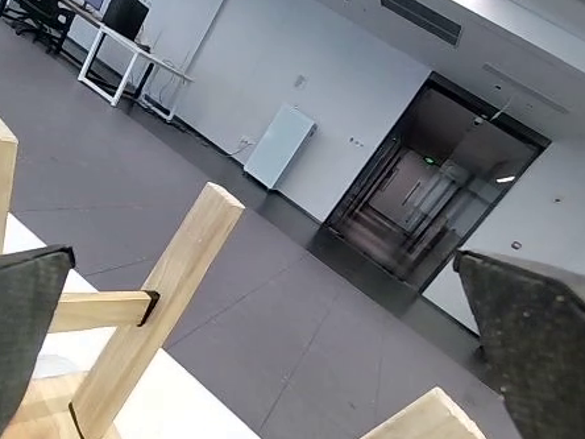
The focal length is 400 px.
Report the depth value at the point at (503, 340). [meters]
0.081 meters.
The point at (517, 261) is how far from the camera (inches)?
3.2 inches.
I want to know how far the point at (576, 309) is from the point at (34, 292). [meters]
0.096 meters.
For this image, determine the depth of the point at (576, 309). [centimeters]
6.3 centimeters.
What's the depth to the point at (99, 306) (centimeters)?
22.7 centimeters.
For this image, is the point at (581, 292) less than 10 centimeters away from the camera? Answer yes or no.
Yes.
